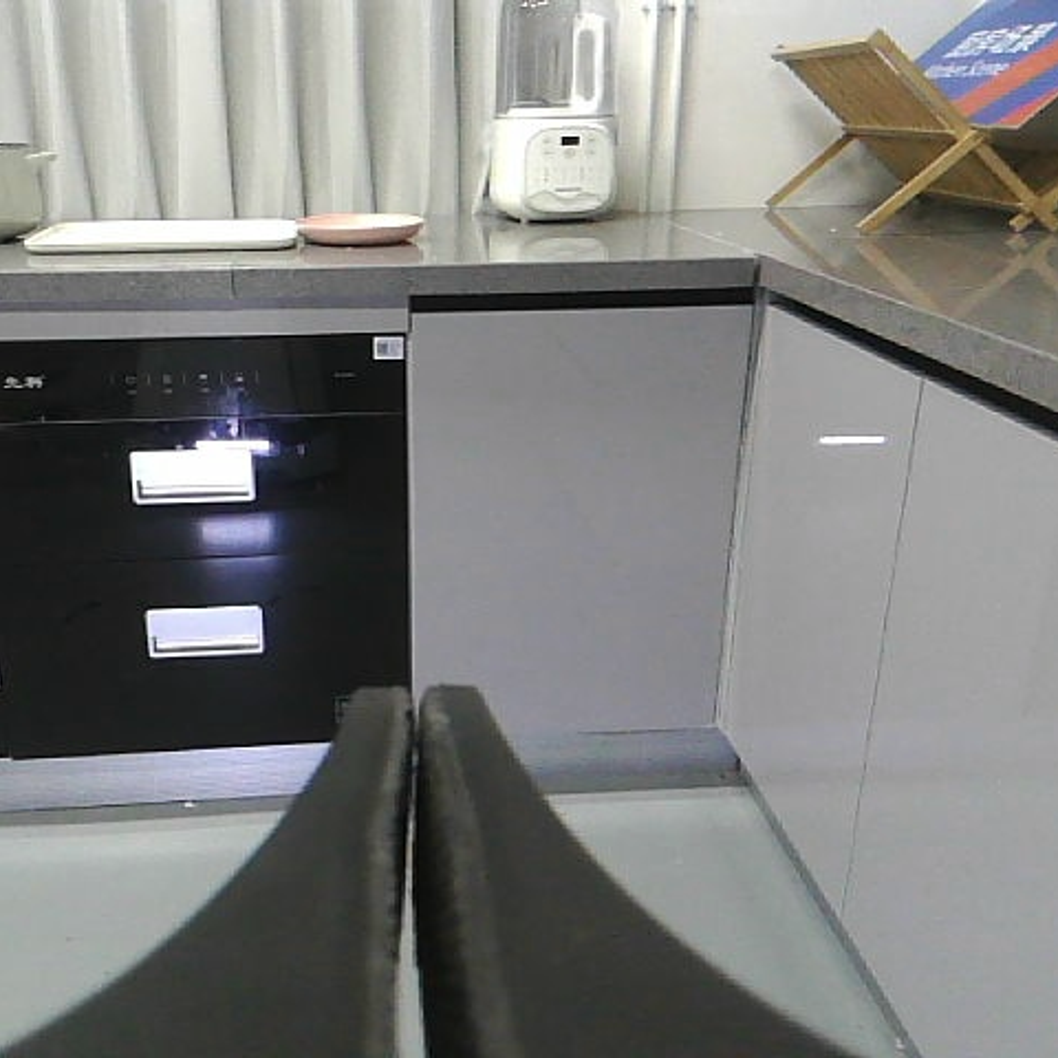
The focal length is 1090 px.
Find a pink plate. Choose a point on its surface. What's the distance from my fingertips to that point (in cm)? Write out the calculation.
Where the fingertips would meet: pixel (419, 767), depth ≈ 12.0 cm
Pink plate: pixel (338, 230), depth ≈ 155.7 cm
Forward = object depth − fingertip depth = 155.7 − 12.0 = 143.7 cm
Right of the fingertips ≈ -11.5 cm
Down from the fingertips ≈ -40.6 cm
Distance = √(forward² + right² + down²) = √(143.7² + (-11.5)² + (-40.6)²) = 149.8 cm
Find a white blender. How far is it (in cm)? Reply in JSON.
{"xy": [554, 131], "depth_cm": 176.9}
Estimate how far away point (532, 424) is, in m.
1.496
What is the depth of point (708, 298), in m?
1.450
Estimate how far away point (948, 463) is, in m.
1.000
